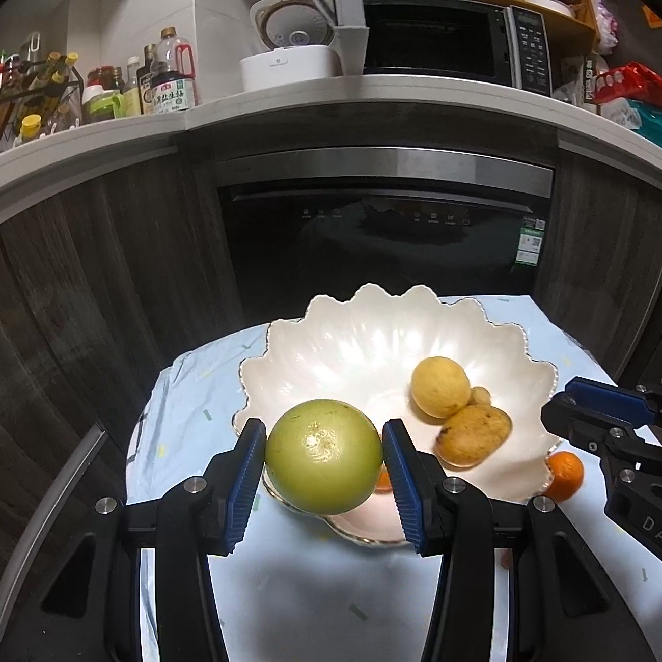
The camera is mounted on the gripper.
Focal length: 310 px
how wide would u say the large green round fruit is
[inches]
Answer:
Around 1.7 in.
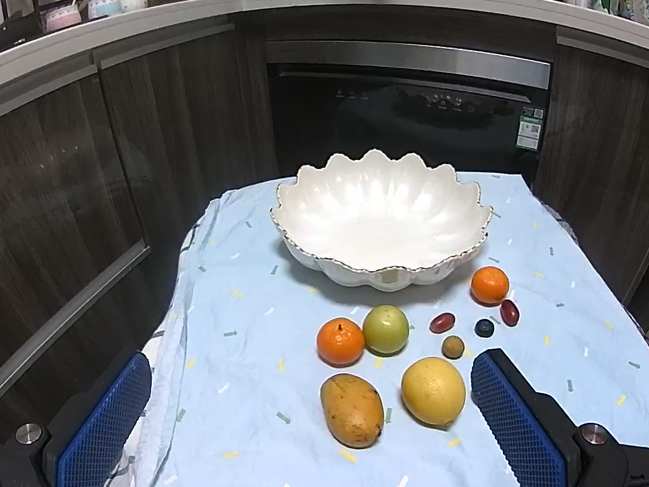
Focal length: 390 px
how wide would u say the green apple is
[inches]
Answer:
Around 1.8 in.
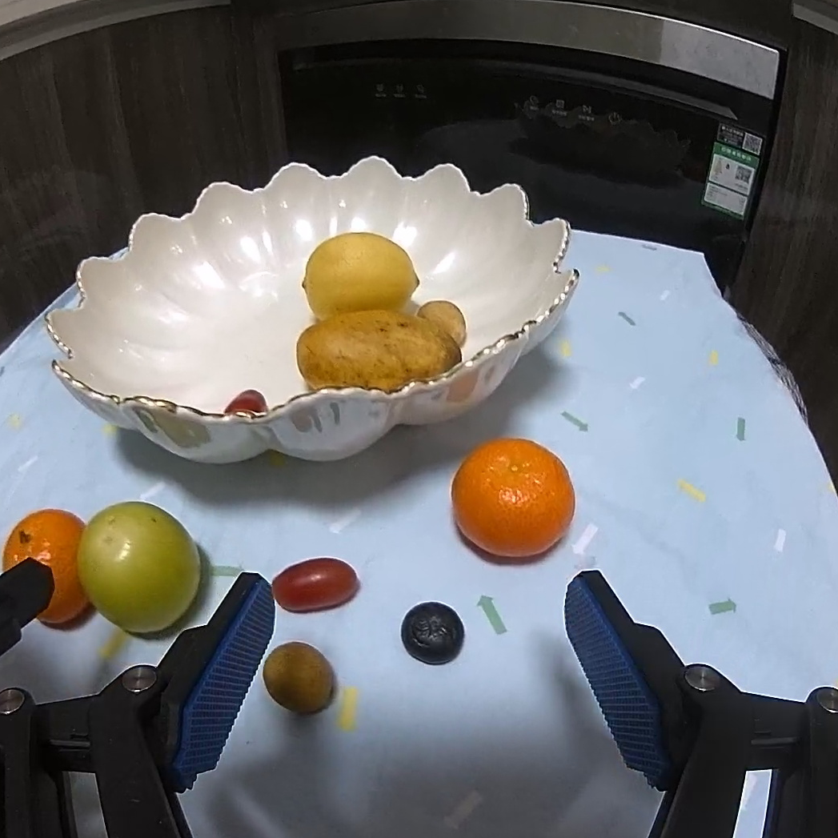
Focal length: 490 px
how wide would u say the blueberry is
[inches]
Answer:
Around 0.8 in.
